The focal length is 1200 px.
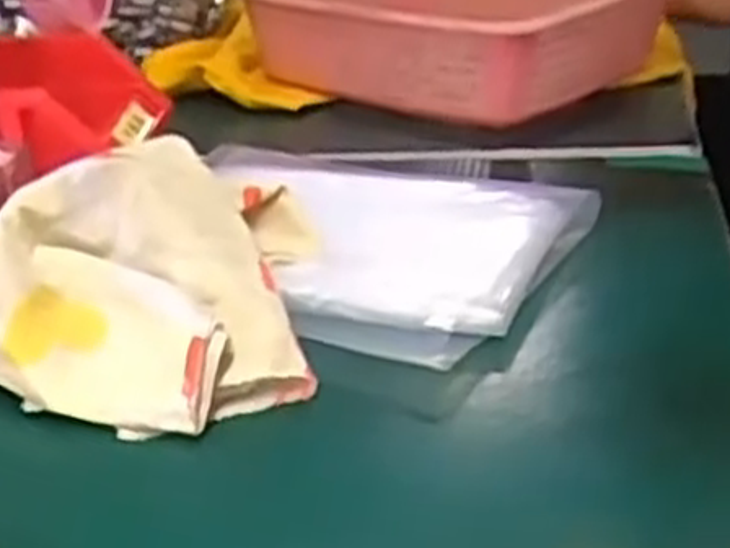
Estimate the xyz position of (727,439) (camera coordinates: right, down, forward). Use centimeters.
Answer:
(14.5, 6.6, 47.7)

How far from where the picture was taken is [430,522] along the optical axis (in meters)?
0.509

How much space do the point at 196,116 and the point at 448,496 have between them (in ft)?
1.477

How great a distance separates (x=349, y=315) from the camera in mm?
565

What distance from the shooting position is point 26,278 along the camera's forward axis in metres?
0.549

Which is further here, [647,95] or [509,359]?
[647,95]

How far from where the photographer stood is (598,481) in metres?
0.490

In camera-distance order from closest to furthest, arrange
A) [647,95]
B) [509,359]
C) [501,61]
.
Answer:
1. [509,359]
2. [501,61]
3. [647,95]

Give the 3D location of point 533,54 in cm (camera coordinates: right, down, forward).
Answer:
(10.3, -13.3, 75.6)

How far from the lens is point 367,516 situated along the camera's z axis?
0.511m

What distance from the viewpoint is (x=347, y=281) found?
57.7 centimetres

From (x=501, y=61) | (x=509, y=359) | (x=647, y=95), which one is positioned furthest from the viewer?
(x=647, y=95)

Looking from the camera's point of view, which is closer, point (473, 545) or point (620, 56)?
point (473, 545)

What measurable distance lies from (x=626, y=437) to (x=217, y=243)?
8.01 inches

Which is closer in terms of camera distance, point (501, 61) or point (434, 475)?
point (434, 475)

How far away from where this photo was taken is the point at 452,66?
77.4 centimetres

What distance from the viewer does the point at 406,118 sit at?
0.810 meters

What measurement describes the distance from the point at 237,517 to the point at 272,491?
0.082ft

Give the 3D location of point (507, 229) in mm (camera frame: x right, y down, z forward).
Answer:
(71, -22, 603)

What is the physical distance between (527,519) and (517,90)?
0.363 meters

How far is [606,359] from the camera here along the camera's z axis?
53.1 cm

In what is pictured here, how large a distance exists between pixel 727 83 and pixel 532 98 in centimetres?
58.6

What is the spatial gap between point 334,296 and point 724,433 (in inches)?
7.55
